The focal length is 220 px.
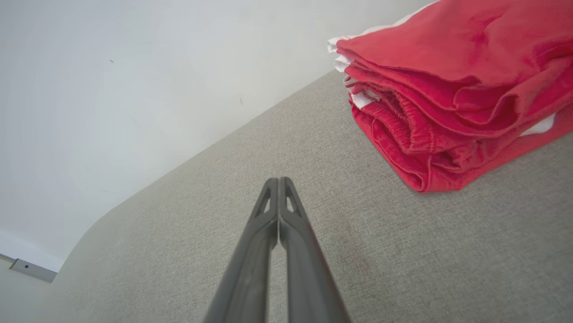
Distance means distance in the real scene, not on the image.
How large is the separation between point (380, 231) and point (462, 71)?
0.376ft

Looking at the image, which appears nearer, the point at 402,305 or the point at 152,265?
the point at 402,305

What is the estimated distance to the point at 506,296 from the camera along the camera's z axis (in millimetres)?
111

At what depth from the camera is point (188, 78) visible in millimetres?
524

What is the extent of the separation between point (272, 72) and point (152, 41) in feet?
0.882

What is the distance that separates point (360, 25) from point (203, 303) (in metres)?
0.591

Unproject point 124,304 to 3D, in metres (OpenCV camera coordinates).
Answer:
(-0.197, 0.152, 0.260)

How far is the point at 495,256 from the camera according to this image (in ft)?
0.405

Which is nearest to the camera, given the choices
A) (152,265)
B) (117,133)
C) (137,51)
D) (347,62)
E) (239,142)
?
(347,62)

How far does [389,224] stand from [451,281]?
0.167 feet

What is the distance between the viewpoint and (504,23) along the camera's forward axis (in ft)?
0.499

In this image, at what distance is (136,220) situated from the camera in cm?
38.8

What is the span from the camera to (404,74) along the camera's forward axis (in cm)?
14.8

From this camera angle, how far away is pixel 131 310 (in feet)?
0.811

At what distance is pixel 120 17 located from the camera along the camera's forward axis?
43.5 cm

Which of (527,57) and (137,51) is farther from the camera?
(137,51)

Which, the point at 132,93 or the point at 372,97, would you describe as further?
the point at 132,93

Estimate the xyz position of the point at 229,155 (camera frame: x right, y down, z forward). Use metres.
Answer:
(-0.095, -0.040, 0.366)

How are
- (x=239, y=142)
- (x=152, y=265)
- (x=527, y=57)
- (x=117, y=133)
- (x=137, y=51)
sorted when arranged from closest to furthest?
(x=527, y=57), (x=152, y=265), (x=239, y=142), (x=137, y=51), (x=117, y=133)

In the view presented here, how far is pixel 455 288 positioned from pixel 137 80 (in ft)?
2.195

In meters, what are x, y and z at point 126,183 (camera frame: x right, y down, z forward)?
(-0.514, 0.012, 0.700)

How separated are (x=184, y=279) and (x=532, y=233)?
0.286m

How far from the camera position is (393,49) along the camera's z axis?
0.555ft
